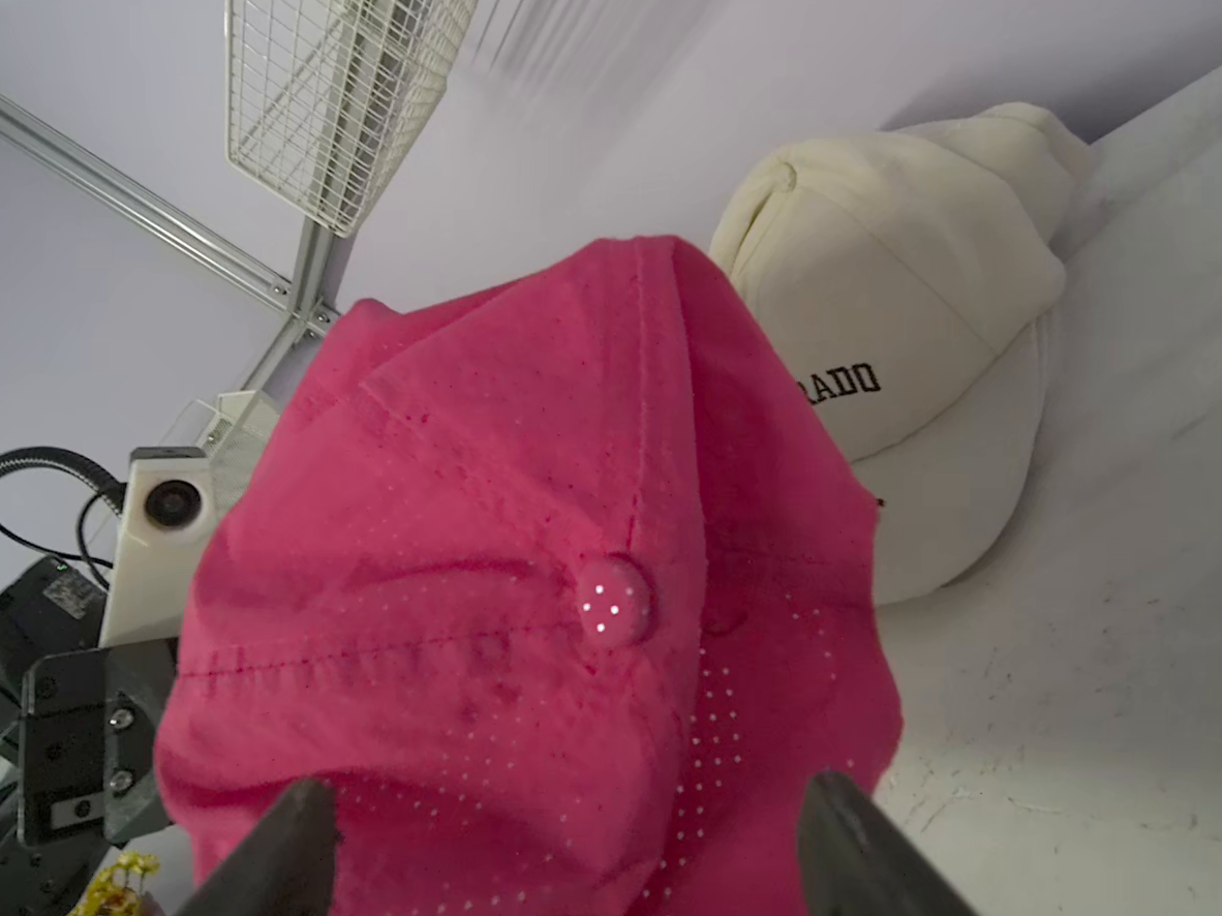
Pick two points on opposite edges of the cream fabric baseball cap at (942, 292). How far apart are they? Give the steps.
Real size ≈ 16.2 cm
Edges: (867, 134), (1027, 469)
Apparent size = √((1027 - 867)² + (469 - 134)²) = 371 px
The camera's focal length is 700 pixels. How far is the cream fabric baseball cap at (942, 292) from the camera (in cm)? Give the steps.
Distance = focal length · real size / apparent size = 700 · 16.2 / 371 = 30.6 cm
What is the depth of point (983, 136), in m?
0.318
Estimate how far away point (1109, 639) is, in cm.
24.5
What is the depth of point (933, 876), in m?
0.073
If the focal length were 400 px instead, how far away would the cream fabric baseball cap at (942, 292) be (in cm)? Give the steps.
Distance = focal length · real size / apparent size = 400 · 16.2 / 371 = 17.5 cm
